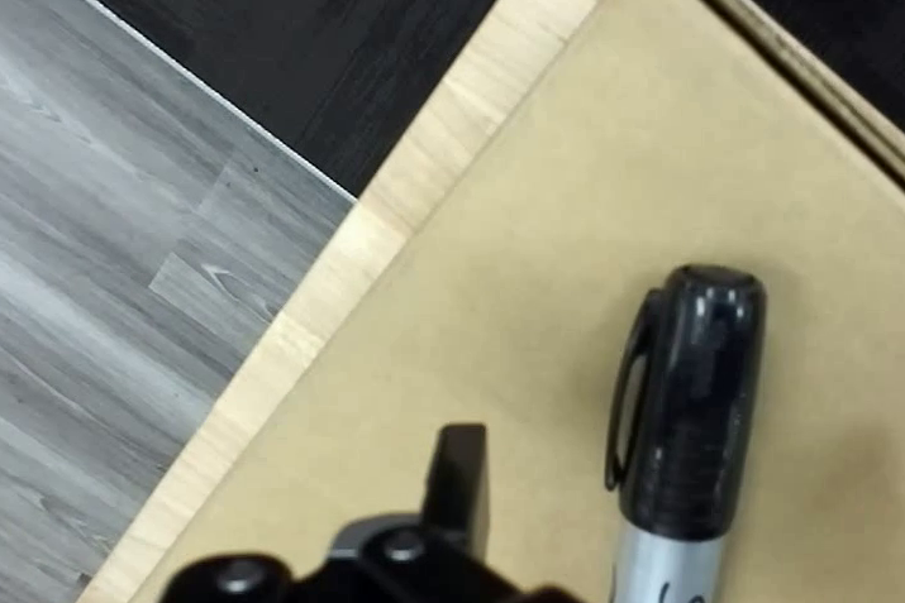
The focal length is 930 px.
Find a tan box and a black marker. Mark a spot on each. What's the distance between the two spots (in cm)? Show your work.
Tan box: at (687, 151), depth ≈ 17.3 cm
Black marker: at (676, 467), depth ≈ 17.1 cm
Offset in the image plane ≈ 5.9 cm
Depth offset = 17.3 − 17.1 = 0.2 cm
Straight-line distance = √(offset in the image plane² + depth offset²) = √(5.9² + 0.2²) = 5.9 cm
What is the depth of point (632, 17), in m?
0.166
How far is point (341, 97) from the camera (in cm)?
112.6
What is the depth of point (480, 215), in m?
0.180
